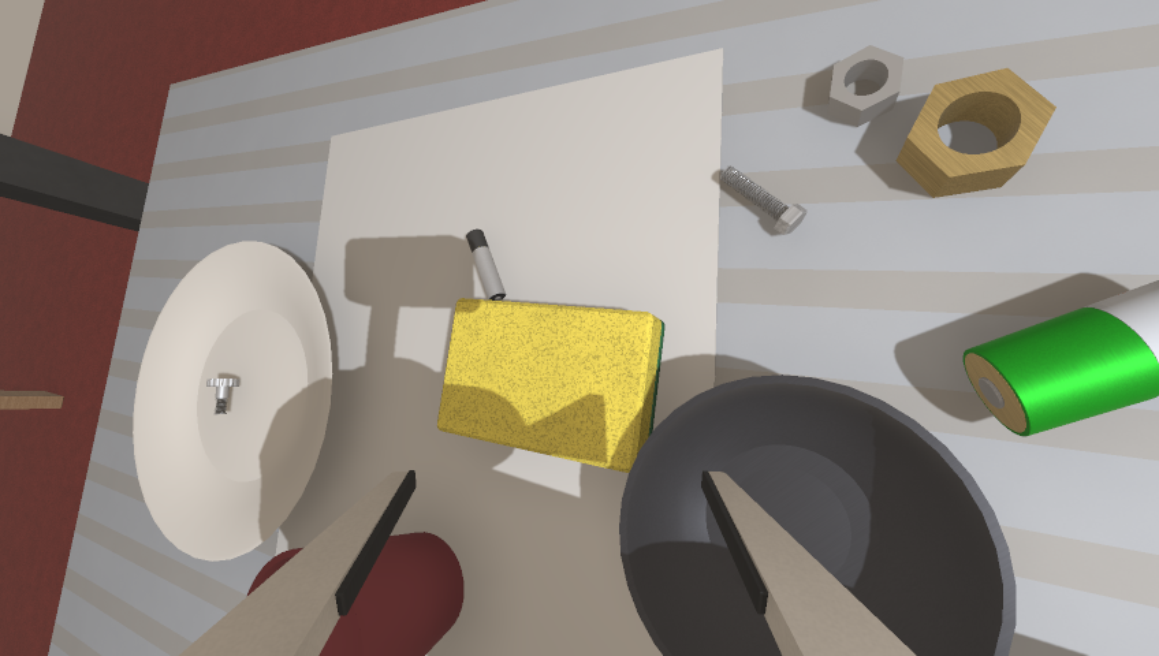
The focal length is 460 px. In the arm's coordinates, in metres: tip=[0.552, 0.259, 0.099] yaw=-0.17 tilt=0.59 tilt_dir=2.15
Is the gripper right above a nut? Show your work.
Nut: pixel (987, 108)
Spot straight below the gripper: (660, 440)
Error right in the picture ≈ 0.134 m
Error up in the picture ≈ 0.134 m
Picture right, in the arm's axes = (cos(yaw), sin(yaw)) = (cos(-0.17), sin(-0.17)) = (0.986, -0.169)
Picture up, in the arm's axes = (-sin(yaw), cos(yaw)) = (0.169, 0.986)
Move = error right × picture right + error up × picture up = 0.134 × (0.986, -0.169) + 0.134 × (0.169, 0.986) = (0.155, 0.109) m
Goal = tip + move = (0.552, 0.259) + (0.155, 0.109) = (0.707, 0.368) m
Distance to move = √(0.155² + 0.109²) = 0.189 m
Lined up (within 0.02 m)? 0.189 ≥ 0.02, so no
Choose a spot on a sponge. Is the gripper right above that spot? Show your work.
Sponge: pixel (554, 379)
Spot straight below the gripper: (660, 440)
Error right in the picture ≈ -0.044 m
Error up in the picture ≈ 0.029 m
Picture right, in the arm's axes = (cos(yaw), sin(yaw)) = (cos(-0.17), sin(-0.17)) = (0.986, -0.169)
Picture up, in the arm's axes = (-sin(yaw), cos(yaw)) = (0.169, 0.986)
Move = error right × picture right + error up × picture up = -0.044 × (0.986, -0.169) + 0.029 × (0.169, 0.986) = (-0.038, 0.036) m
Goal = tip + move = (0.552, 0.259) + (-0.038, 0.036) = (0.514, 0.295) m
Distance to move = √((-0.038)² + 0.036²) = 0.052 m
Lined up (within 0.02 m)? 0.052 ≥ 0.02, so no
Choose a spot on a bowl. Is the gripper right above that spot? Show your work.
Bowl: pixel (831, 502)
Spot straight below the gripper: (660, 440)
Error right in the picture ≈ 0.071 m
Error up in the picture ≈ -0.020 m
Picture right, in the arm's axes = (cos(yaw), sin(yaw)) = (cos(-0.17), sin(-0.17)) = (0.986, -0.169)
Picture up, in the arm's axes = (-sin(yaw), cos(yaw)) = (0.169, 0.986)
Move = error right × picture right + error up × picture up = 0.071 × (0.986, -0.169) + (-0.020) × (0.169, 0.986) = (0.067, -0.032) m
Goal = tip + move = (0.552, 0.259) + (0.067, -0.032) = (0.619, 0.227) m
Distance to move = √(0.067² + (-0.032)²) = 0.074 m
Lined up (within 0.02 m)? 0.074 ≥ 0.02, so no
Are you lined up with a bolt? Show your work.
Bolt: pixel (766, 201)
Spot straight below the gripper: (660, 440)
Error right in the picture ≈ 0.052 m
Error up in the picture ≈ 0.109 m
Picture right, in the arm's axes = (cos(yaw), sin(yaw)) = (cos(-0.17), sin(-0.17)) = (0.986, -0.169)
Picture up, in the arm's axes = (-sin(yaw), cos(yaw)) = (0.169, 0.986)
Move = error right × picture right + error up × picture up = 0.052 × (0.986, -0.169) + 0.109 × (0.169, 0.986) = (0.070, 0.099) m
Goal = tip + move = (0.552, 0.259) + (0.070, 0.099) = (0.622, 0.358) m
Distance to move = √(0.070² + 0.099²) = 0.121 m
Lined up (within 0.02 m)? 0.121 ≥ 0.02, so no
